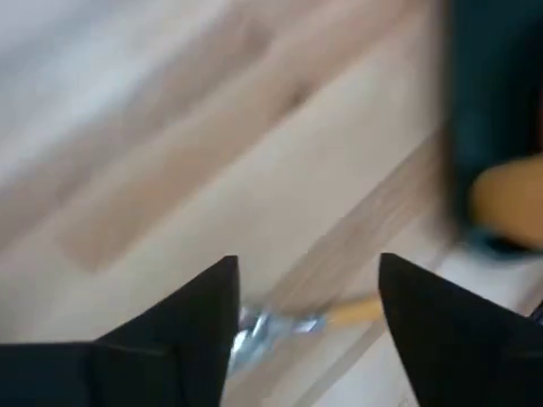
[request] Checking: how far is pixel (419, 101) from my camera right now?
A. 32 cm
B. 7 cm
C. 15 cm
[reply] A
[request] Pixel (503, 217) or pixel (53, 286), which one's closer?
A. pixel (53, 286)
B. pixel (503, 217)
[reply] A
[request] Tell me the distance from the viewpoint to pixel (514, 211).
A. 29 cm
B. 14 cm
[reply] A
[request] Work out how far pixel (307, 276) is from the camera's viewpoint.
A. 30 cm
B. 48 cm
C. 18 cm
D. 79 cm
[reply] A
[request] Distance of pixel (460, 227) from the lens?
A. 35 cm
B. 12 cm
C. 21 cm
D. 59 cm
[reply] A
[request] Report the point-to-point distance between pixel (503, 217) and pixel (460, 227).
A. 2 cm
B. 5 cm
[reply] B
